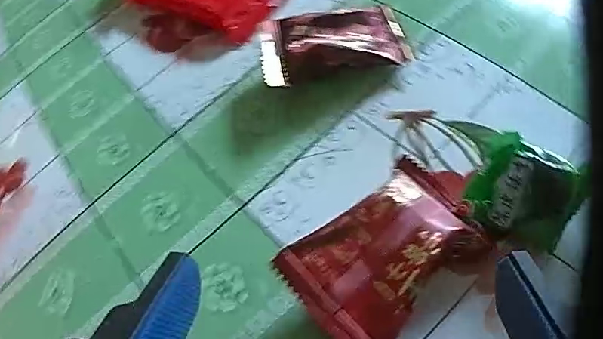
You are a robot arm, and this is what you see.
Q: Depth comparison between the dark maroon packet at pixel x=310, y=44 and the green packet at pixel x=524, y=191: which is farther?
A: Comparing how far the dark maroon packet at pixel x=310, y=44 and the green packet at pixel x=524, y=191 are from the camera, the farther is the dark maroon packet.
Q: Looking at this picture, how long is the dark maroon packet at pixel x=310, y=44, in centimetres?
A: The longest side of the dark maroon packet at pixel x=310, y=44 is approximately 7.4 centimetres.
